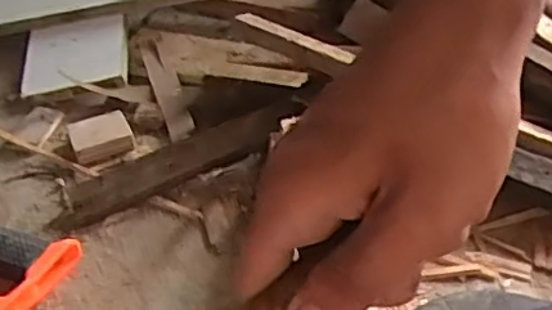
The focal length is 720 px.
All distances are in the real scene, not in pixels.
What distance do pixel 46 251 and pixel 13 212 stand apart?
82 mm

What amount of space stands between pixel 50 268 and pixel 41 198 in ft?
0.305

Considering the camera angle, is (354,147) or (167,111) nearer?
(354,147)

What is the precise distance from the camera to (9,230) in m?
0.563

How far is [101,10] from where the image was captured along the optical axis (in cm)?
75.4

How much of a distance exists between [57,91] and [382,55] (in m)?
0.528

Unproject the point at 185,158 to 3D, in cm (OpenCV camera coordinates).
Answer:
(-7.5, 0.3, 60.3)

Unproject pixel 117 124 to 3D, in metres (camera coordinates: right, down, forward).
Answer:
(-0.145, -0.028, 0.666)

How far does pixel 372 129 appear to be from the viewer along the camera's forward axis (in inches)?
8.56

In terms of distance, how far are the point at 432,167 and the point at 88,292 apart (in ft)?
1.257

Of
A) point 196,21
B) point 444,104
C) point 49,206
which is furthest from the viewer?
point 196,21

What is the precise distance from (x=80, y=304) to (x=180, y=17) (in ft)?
1.293

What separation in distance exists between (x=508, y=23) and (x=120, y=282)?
392 millimetres

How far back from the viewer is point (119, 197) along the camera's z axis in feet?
1.930

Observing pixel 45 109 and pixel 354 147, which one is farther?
pixel 45 109

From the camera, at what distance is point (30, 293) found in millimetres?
530

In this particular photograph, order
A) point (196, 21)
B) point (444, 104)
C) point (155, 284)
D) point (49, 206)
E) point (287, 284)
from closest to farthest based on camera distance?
point (444, 104) < point (287, 284) < point (155, 284) < point (49, 206) < point (196, 21)

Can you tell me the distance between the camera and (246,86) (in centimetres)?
67.1

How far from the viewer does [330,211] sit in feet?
0.761

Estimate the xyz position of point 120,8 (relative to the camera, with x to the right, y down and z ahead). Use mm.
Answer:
(-163, -153, 759)

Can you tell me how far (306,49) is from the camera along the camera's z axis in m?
0.597

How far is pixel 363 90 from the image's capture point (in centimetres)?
22.9

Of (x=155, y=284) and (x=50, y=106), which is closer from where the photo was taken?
(x=155, y=284)
